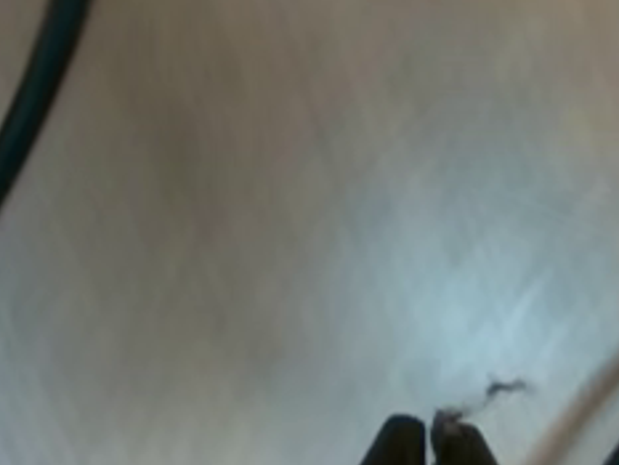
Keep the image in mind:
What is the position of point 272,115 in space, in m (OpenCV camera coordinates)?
(-0.006, -0.022, 0.164)

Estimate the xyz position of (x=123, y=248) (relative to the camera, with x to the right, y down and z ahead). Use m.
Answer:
(-0.033, 0.002, 0.165)

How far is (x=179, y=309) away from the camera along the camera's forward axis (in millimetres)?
168

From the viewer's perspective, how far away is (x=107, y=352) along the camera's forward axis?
0.167 meters

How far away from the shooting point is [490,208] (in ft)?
0.562

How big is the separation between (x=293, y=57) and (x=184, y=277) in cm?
4.6

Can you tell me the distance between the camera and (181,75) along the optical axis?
6.33 inches

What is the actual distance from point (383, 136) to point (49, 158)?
60 millimetres

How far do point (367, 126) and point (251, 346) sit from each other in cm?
4.8

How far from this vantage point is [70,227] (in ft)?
0.535

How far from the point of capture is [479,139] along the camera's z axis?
0.554 feet

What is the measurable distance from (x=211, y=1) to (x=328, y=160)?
0.119ft

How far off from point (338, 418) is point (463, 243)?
0.139 feet

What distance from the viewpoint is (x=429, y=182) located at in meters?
0.169

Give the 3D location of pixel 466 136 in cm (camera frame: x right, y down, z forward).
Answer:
(3.1, -1.9, 16.9)

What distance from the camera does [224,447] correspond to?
0.567ft

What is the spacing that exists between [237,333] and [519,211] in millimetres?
60

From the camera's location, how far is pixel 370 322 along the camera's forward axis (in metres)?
0.172
